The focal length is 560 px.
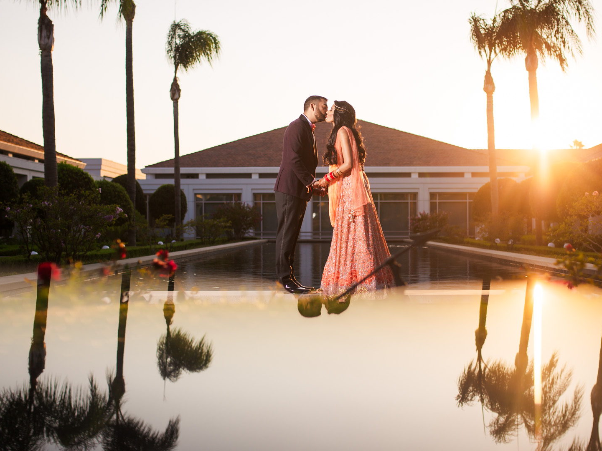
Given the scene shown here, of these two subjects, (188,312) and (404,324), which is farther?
(188,312)

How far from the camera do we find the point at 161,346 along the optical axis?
4.12 m

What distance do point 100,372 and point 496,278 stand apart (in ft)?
27.8

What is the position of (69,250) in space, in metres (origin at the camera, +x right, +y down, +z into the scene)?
(-4.67, 0.50, 11.56)

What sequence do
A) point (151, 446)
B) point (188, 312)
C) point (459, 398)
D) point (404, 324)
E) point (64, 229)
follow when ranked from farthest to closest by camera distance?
point (64, 229), point (188, 312), point (404, 324), point (459, 398), point (151, 446)

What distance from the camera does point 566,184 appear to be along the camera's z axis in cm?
1880

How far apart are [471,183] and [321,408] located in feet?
127

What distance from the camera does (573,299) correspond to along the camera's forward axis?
6.78 meters

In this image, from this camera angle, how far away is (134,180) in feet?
66.6

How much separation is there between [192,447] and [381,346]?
6.31 ft

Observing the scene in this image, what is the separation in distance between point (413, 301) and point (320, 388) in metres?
3.53

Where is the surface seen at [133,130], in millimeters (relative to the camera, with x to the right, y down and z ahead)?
(-5597, -3191, 19049)

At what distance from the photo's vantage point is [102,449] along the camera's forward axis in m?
2.35

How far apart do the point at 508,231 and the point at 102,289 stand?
1808 cm

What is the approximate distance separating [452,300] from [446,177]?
115 feet

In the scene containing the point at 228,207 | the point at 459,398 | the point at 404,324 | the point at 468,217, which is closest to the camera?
the point at 459,398

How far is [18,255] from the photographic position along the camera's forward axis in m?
14.4

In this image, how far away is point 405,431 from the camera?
8.00ft

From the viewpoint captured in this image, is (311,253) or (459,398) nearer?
(459,398)

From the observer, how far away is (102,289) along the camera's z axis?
8.64 m

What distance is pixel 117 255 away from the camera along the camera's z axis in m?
12.6

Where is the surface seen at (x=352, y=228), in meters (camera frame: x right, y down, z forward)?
(0.57, 0.04, 6.23)

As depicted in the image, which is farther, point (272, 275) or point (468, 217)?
point (468, 217)
